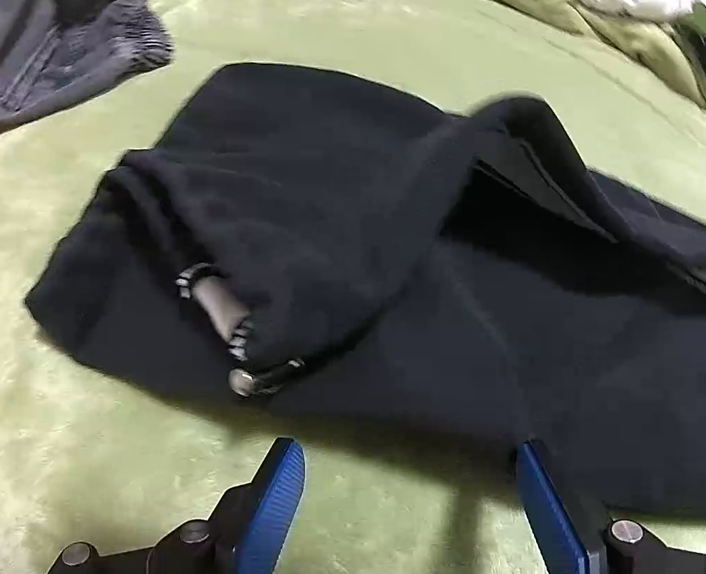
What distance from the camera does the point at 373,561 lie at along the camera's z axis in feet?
0.383

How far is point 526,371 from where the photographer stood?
148mm

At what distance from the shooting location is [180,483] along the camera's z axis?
0.402ft

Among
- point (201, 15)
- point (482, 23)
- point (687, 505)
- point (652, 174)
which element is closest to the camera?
point (687, 505)

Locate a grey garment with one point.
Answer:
(40,26)

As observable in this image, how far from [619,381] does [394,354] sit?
10.2 centimetres

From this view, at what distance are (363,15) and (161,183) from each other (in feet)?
1.375

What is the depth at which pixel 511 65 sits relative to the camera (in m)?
0.408

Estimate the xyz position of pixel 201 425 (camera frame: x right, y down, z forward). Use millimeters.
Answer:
(-54, 46, 137)

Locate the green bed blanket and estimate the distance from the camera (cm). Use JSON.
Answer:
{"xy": [66, 446], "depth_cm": 12.1}

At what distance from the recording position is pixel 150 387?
0.137 meters

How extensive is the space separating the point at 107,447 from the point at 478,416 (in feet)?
0.418

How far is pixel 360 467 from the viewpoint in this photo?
0.447 feet

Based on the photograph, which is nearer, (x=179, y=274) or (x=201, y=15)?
(x=179, y=274)

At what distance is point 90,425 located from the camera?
0.419ft

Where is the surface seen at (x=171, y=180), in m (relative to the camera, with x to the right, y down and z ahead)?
(-0.065, -0.038, 0.141)

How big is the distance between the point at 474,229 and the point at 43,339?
0.190 m

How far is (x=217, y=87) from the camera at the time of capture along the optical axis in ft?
0.790
